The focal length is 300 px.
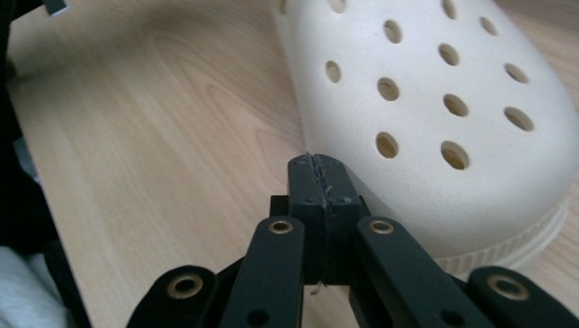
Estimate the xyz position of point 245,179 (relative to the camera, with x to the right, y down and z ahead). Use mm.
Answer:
(-25, 9, 167)

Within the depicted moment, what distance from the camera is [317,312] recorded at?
0.13 metres

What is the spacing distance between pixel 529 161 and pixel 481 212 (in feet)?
0.07

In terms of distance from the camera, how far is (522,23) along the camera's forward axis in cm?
19.1

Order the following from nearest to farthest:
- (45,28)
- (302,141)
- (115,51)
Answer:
1. (302,141)
2. (115,51)
3. (45,28)

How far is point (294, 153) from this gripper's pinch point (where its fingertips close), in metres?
0.06

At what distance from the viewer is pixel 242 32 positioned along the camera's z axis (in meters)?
0.24

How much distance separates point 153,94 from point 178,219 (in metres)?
0.10

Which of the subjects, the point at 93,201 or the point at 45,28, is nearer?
the point at 93,201

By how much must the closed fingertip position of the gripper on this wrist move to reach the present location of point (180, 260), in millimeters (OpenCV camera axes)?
(-64, 42, 38)

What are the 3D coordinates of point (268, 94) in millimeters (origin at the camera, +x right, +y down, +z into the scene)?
(-14, -46, 197)

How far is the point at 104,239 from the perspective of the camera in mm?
164

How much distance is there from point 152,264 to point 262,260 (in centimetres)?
11.6

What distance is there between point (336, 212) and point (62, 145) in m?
0.22

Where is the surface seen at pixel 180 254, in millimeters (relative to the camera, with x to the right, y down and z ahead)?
(-55, 47, 152)

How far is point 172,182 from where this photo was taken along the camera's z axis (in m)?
0.17

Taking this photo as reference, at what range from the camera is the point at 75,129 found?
214 mm

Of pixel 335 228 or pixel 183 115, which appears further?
pixel 183 115

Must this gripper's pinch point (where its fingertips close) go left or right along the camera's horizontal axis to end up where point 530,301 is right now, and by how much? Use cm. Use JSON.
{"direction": "right", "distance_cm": 3.3}

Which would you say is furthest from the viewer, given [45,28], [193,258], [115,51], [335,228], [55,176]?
[45,28]

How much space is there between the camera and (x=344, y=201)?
3.07 inches

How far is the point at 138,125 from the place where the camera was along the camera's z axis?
0.671 feet

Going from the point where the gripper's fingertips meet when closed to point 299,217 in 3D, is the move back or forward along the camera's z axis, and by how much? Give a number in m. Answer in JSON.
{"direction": "back", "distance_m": 0.033}

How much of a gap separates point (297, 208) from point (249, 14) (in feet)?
0.72

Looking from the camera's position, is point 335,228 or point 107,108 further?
point 107,108

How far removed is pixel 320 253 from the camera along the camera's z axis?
8.0 centimetres

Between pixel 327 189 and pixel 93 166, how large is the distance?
17.7 centimetres
